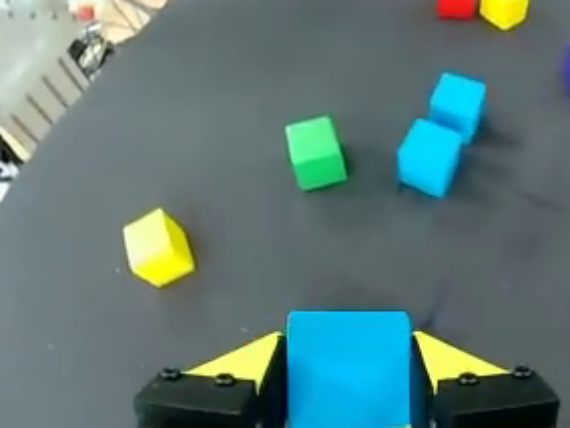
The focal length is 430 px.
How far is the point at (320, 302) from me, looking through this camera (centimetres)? Its depth is about 23.5 cm.
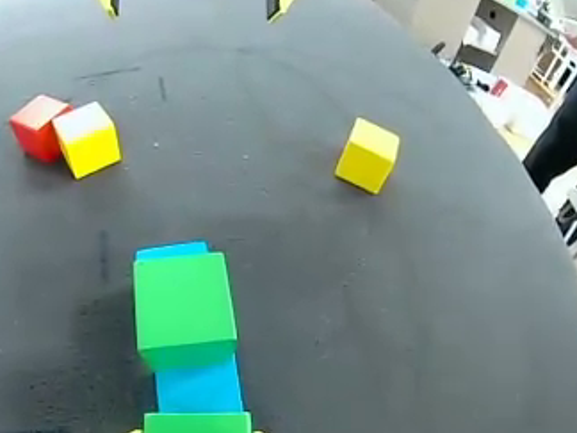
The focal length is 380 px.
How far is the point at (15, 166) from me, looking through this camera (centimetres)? Its depth is about 19.8 cm.
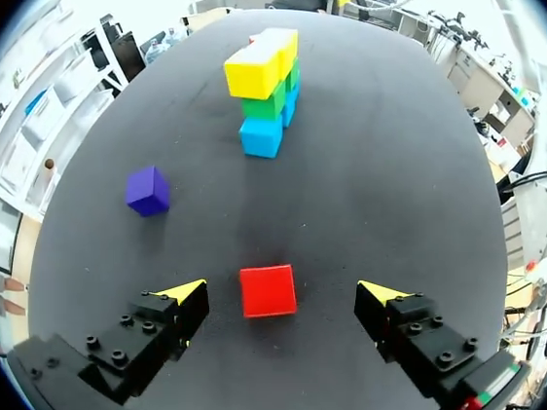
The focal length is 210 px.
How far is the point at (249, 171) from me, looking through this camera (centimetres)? Its depth is about 18.2 cm.
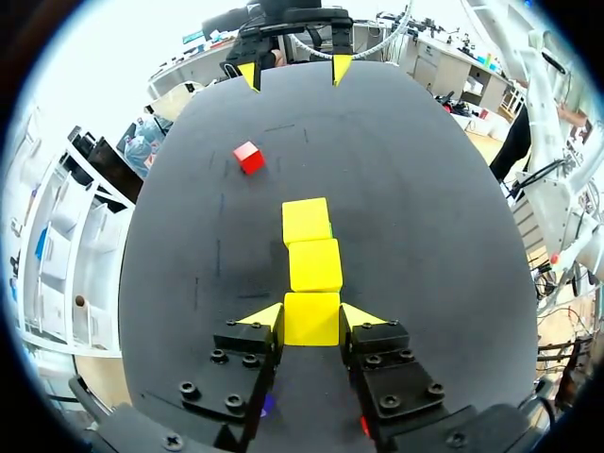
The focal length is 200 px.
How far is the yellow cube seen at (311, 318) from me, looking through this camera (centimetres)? Its depth is about 10.2 cm.
